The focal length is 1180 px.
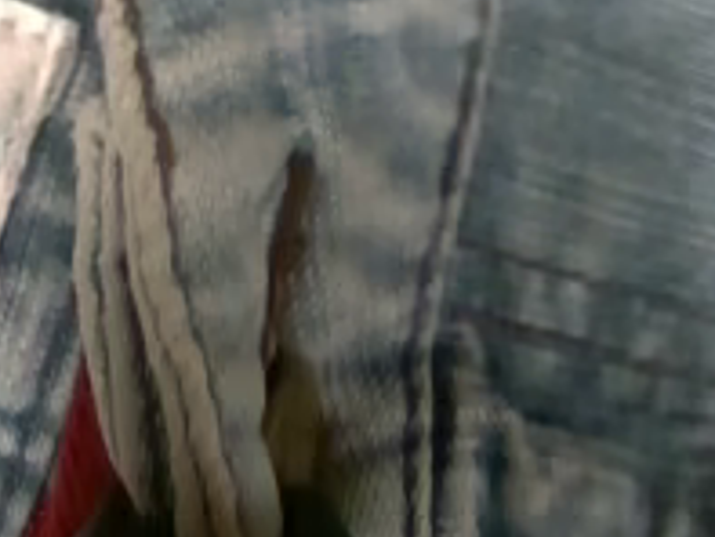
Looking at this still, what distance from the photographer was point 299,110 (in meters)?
0.109

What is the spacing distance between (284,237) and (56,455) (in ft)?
0.093

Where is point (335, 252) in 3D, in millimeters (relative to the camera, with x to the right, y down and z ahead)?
(-2, -2, 112)

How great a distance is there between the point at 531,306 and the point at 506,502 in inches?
0.79

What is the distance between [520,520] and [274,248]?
40 millimetres

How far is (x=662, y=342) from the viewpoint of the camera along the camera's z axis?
0.128 meters

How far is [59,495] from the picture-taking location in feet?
0.352

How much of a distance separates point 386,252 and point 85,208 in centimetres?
2.9

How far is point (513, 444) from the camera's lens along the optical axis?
12.4 centimetres

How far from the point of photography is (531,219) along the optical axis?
0.120 metres

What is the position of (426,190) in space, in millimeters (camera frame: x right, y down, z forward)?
(6, -8, 115)

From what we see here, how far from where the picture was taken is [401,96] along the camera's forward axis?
0.113 meters

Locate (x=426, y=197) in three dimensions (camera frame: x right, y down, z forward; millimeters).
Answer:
(6, -7, 115)

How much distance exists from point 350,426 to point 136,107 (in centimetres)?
3.7

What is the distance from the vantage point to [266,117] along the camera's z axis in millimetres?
108

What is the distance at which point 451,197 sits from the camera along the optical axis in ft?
0.381

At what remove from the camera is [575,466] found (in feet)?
0.417

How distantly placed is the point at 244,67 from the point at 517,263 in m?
0.034
